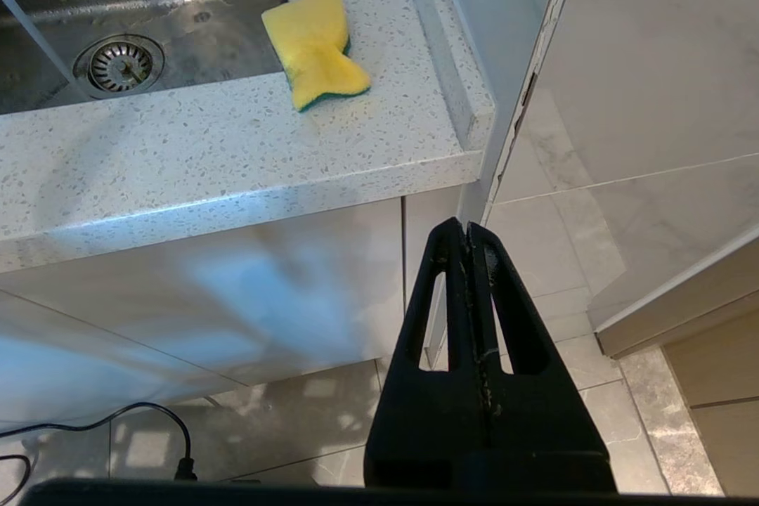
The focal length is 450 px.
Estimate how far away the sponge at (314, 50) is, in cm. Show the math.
Real size ≈ 5.4 cm
Opposite edges: (281, 62), (348, 39)
Apparent size = √((348 - 281)² + (62 - 39)²) = 71 px
Depth = focal length × real size / apparent size = 450 × 5.4 / 71 = 34.2 cm
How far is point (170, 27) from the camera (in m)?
0.628
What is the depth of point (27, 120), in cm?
32.3
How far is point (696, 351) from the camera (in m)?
0.915
